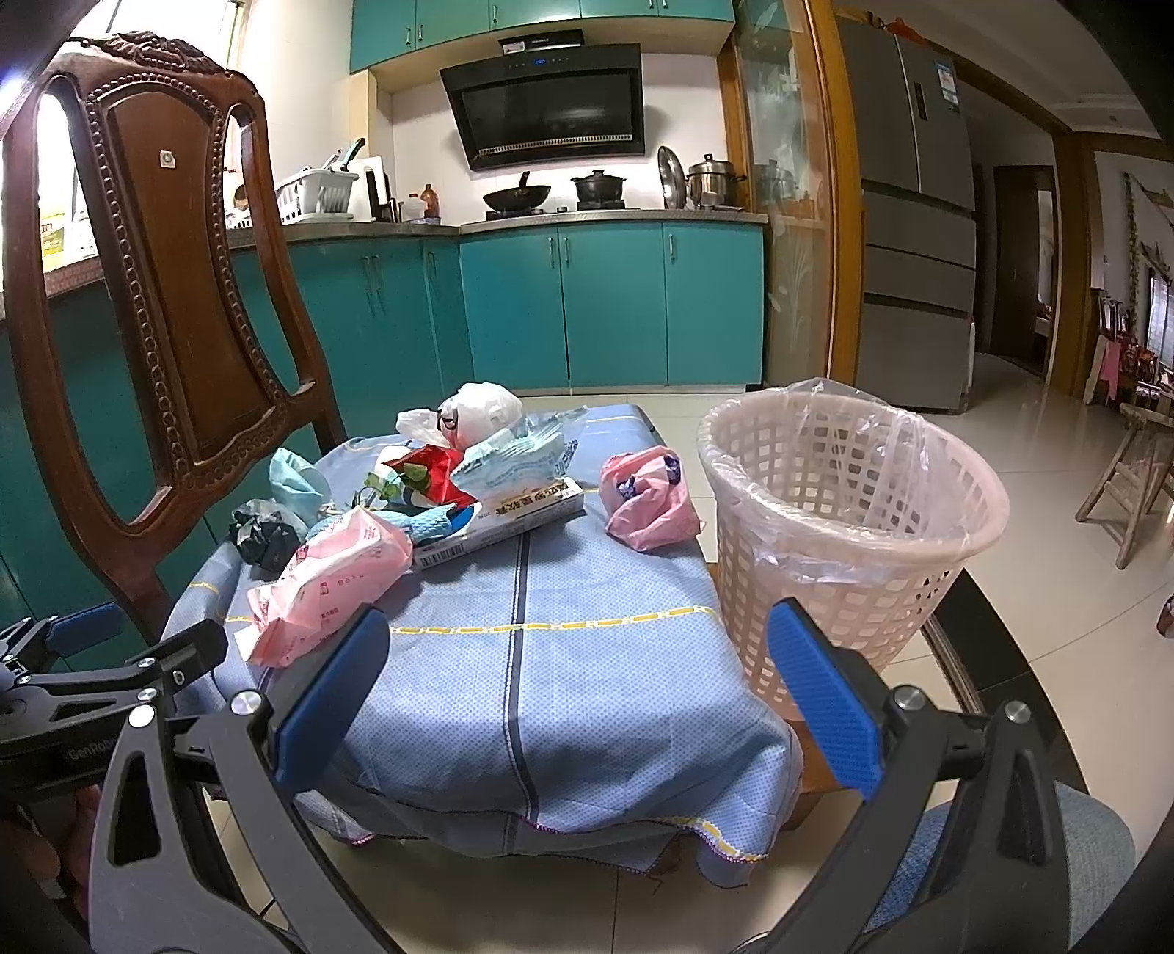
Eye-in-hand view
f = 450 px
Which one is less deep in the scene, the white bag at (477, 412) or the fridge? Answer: The white bag.
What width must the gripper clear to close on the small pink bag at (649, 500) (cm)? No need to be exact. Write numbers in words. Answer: Six centimetres.
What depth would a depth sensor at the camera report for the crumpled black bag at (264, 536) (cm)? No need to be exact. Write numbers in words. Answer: Thirty centimetres.
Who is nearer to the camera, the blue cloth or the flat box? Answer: The blue cloth.
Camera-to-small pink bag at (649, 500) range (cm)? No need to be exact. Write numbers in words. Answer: Thirty centimetres.
